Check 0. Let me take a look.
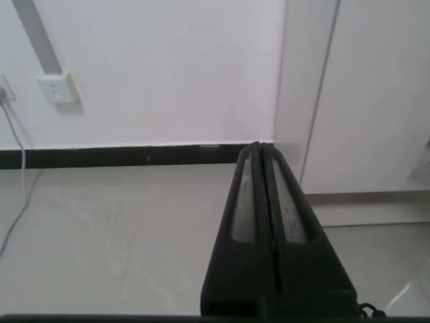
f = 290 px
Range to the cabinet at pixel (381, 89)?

51.0 cm

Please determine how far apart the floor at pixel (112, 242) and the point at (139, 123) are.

34.8 cm

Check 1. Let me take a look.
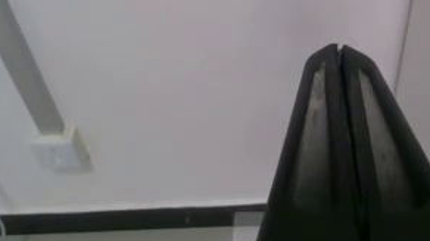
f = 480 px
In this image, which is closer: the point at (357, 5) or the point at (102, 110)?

the point at (357, 5)

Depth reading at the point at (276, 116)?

85.6 cm

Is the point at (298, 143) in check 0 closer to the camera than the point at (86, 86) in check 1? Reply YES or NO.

YES

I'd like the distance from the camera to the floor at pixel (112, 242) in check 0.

78.4 cm

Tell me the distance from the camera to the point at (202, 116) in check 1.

86.8 cm

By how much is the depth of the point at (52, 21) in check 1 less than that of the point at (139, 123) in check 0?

14.4 cm

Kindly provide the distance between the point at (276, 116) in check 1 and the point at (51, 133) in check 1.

39.2 cm

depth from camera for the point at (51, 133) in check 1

89.3 cm

